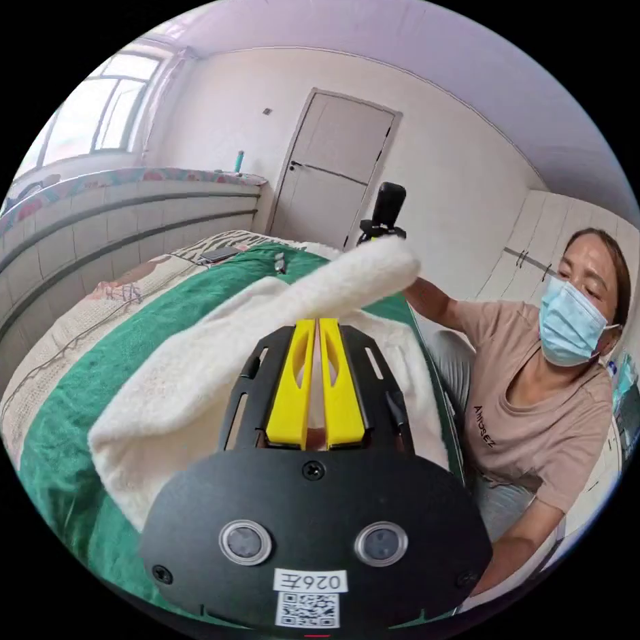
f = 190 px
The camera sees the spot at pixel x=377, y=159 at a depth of 172 centimeters.
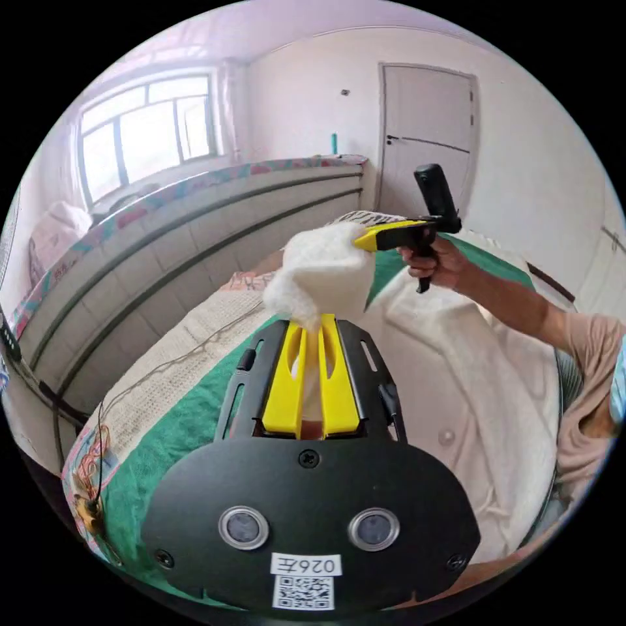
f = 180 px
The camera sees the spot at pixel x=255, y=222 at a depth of 110 centimeters.
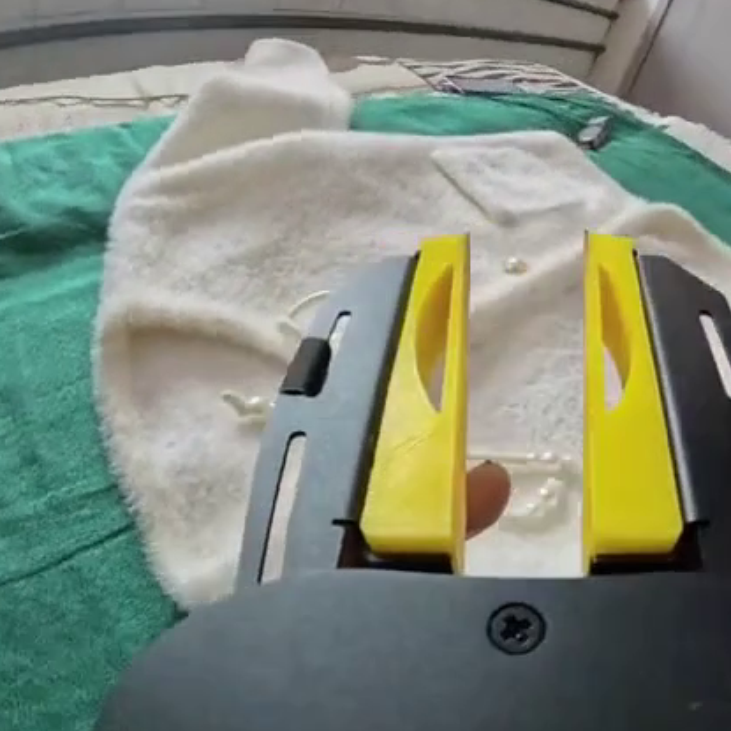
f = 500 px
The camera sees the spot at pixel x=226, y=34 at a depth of 119 centimeters.
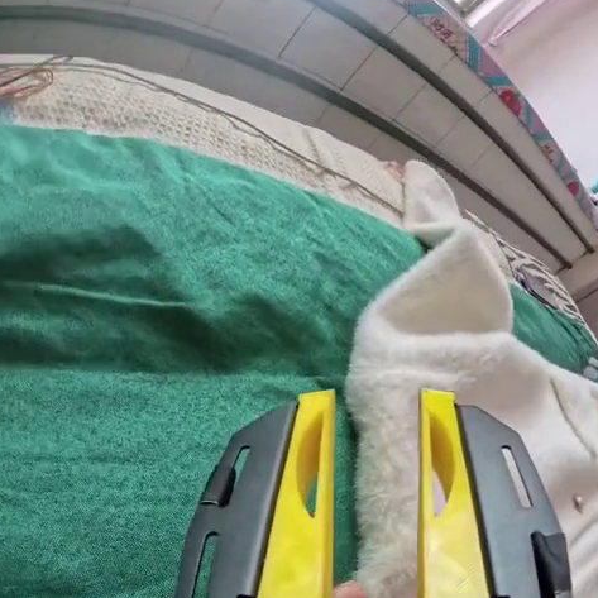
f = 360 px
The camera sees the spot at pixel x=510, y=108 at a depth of 114 centimeters.
